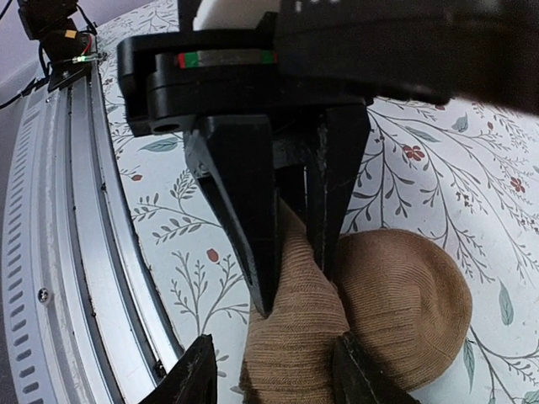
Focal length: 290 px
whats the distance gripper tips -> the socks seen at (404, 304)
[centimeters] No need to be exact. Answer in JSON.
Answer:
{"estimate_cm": 6}
